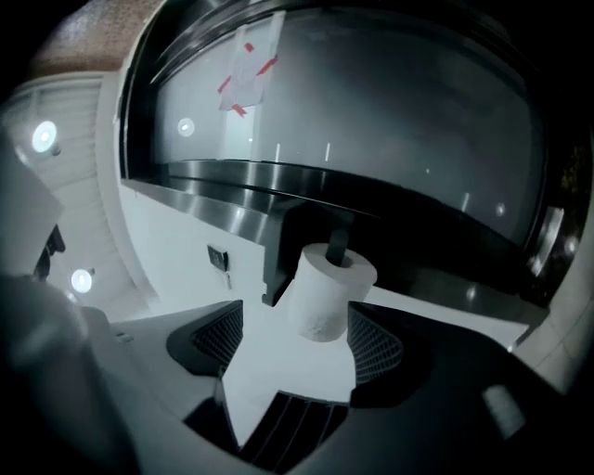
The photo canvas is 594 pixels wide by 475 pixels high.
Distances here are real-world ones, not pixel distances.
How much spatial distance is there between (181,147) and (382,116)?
3.290 ft

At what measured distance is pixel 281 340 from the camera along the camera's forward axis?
510mm

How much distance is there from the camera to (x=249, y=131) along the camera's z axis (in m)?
0.434

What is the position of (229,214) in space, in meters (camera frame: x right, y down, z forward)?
(-0.156, -0.048, 0.304)

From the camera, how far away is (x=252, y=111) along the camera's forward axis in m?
0.398

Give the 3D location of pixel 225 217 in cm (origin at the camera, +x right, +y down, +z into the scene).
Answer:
(-17.3, -4.3, 31.4)

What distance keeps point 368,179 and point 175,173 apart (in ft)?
3.478

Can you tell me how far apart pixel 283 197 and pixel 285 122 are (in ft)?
0.816

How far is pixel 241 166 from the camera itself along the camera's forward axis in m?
0.494

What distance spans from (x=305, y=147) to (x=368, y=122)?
0.642ft

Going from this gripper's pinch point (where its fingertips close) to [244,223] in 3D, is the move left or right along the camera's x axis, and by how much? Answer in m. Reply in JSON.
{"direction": "left", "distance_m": 0.108}

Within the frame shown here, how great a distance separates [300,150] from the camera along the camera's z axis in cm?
40.1

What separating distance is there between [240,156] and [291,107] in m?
0.264

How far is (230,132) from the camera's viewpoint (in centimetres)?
46.3

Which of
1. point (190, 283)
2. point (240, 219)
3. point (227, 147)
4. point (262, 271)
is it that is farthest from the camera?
point (190, 283)

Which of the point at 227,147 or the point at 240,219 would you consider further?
the point at 227,147

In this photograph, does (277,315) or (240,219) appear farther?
(277,315)

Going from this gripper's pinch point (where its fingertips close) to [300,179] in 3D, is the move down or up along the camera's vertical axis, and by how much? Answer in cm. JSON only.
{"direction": "up", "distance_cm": 23.4}

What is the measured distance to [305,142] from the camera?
384 millimetres

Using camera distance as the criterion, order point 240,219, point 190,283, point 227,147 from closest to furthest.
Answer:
1. point 240,219
2. point 227,147
3. point 190,283

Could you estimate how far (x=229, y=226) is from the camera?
319mm

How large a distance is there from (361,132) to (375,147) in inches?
2.21

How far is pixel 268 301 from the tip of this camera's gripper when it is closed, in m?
0.116

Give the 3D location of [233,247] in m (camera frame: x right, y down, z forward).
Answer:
(-0.198, 0.037, 0.414)

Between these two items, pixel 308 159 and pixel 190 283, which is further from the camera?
pixel 190 283

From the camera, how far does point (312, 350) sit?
454 millimetres

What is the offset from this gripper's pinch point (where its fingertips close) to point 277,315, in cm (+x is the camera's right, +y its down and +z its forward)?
(-6.4, 23.1, 34.6)
